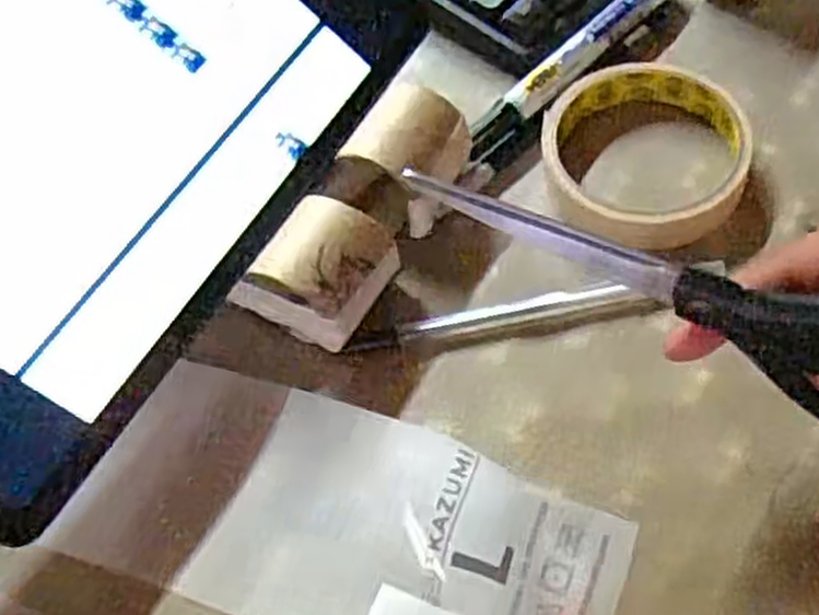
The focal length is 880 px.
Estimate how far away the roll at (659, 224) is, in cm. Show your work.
Endpoints: (541, 156), (752, 156)
Physical span ≈ 8.9 cm
Span in the image = 752 - 541 = 211 px
Depth = focal length * physical span / span in the image = 880 * 8.9 / 211 = 37.1 cm
